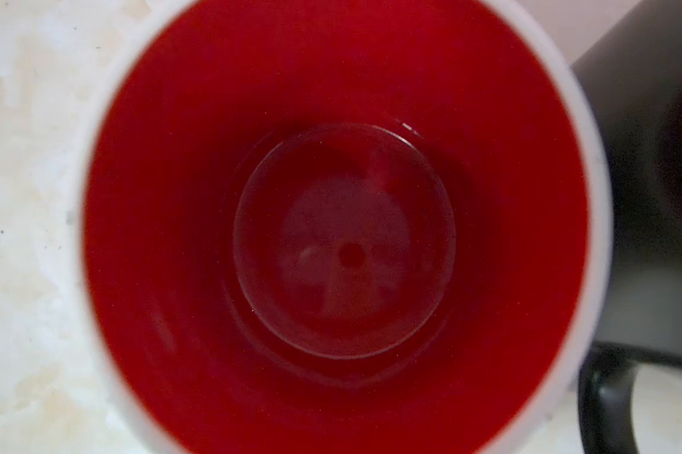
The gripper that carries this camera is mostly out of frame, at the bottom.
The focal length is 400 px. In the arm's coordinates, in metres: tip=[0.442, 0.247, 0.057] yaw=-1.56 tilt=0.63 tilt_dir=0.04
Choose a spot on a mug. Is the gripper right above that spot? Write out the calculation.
Mug: at (343, 229)
Where the gripper would land: (350, 391)
Error right in the image ≈ -0.002 m
Error up in the image ≈ 0.051 m
Image right, in the arm's axes = (cos(yaw), sin(yaw)) = (cos(-1.56), sin(-1.56)) = (0.011, -1.000)
Image up, in the arm's axes = (-sin(yaw), cos(yaw)) = (1.000, 0.011)
Move = error right * image right + error up * image up = -0.002 * (0.011, -1.000) + 0.051 * (1.000, 0.011) = (0.051, 0.003) m
Target = tip + move = (0.442, 0.247) + (0.051, 0.003) = (0.493, 0.250) m
Distance to move = sqrt(0.051^2 + 0.003^2) = 0.051 m
Lined up (within 0.02 m)? 0.051 >= 0.02, so no
